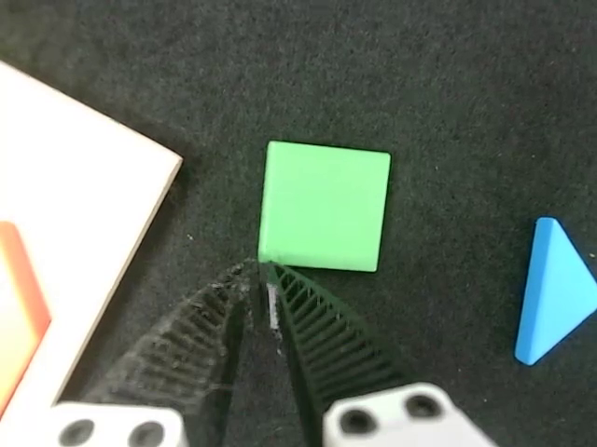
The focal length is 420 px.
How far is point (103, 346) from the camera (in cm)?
13.2
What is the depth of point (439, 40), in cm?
13.1
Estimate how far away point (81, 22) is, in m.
0.120
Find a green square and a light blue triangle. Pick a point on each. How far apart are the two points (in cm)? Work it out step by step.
Green square: pixel (326, 206), depth ~ 12.6 cm
Light blue triangle: pixel (550, 293), depth ~ 13.6 cm
Gap in the image plane ~ 7.8 cm
Depth gap = 13.6 - 12.6 = 1.0 cm
Distance = sqrt(gap in the image plane**2 + depth gap**2) = sqrt(7.8**2 + 1.0**2) = 7.9 cm
